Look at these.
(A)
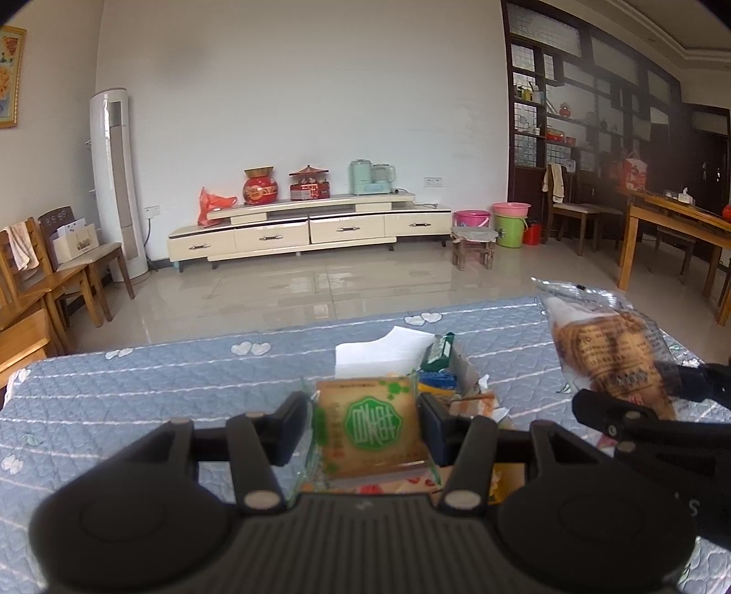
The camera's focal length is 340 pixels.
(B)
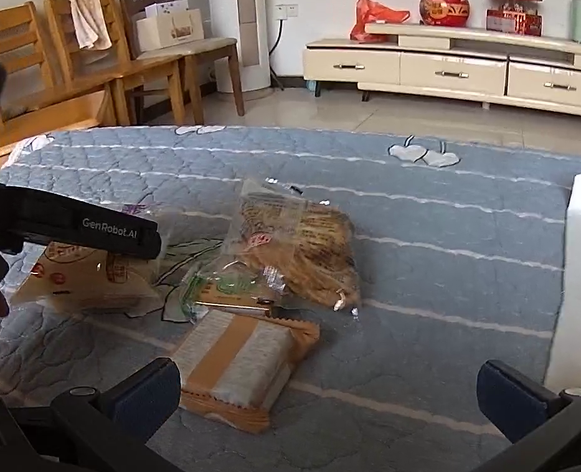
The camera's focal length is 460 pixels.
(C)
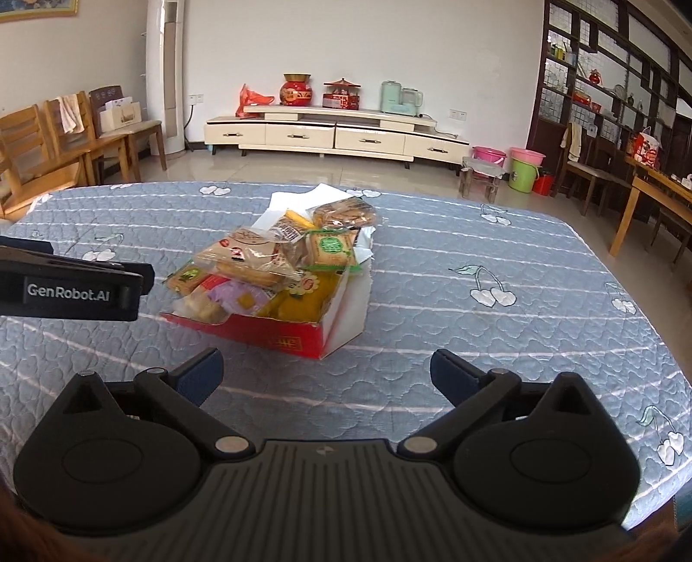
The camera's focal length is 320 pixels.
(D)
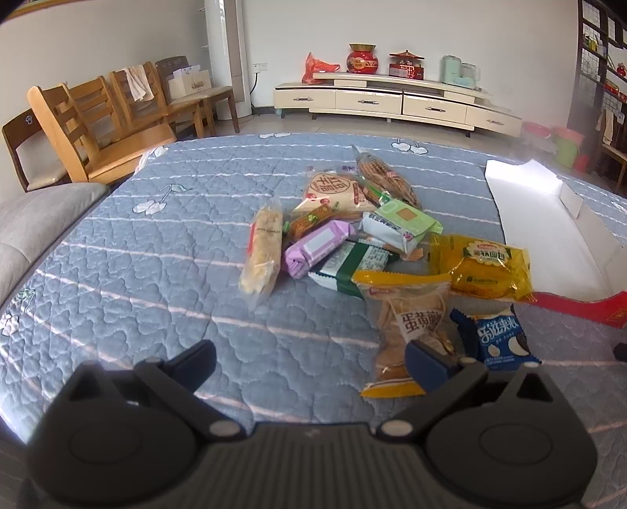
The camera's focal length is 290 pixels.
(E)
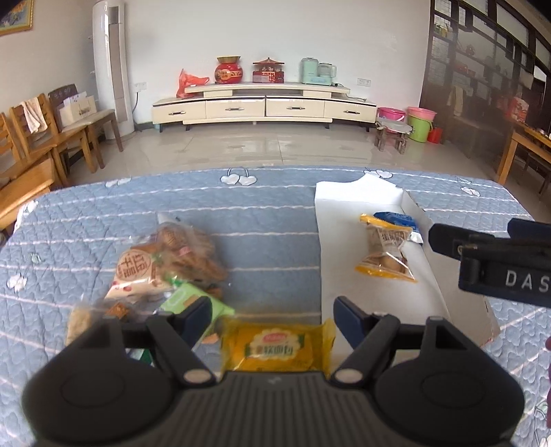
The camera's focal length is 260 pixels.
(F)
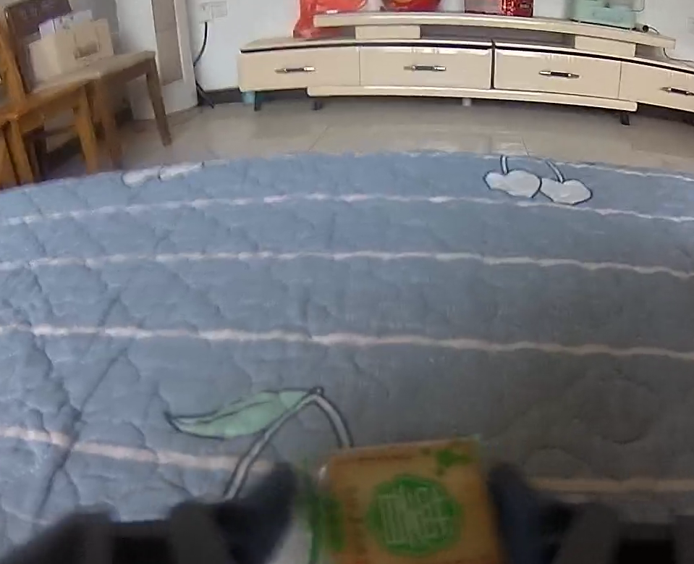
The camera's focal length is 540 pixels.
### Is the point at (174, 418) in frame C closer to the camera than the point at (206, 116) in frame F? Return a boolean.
true

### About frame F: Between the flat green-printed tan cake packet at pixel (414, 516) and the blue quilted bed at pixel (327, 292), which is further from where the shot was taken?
blue quilted bed

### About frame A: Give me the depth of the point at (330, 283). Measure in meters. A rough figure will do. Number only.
2.2

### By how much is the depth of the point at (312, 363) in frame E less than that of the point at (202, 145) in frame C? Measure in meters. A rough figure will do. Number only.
2.8

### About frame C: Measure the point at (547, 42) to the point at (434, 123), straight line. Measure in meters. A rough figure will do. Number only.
1.7

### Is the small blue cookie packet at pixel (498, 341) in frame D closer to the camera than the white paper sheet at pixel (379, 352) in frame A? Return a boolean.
true

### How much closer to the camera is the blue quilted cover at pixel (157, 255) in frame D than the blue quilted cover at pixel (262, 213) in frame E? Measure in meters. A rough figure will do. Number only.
0.1

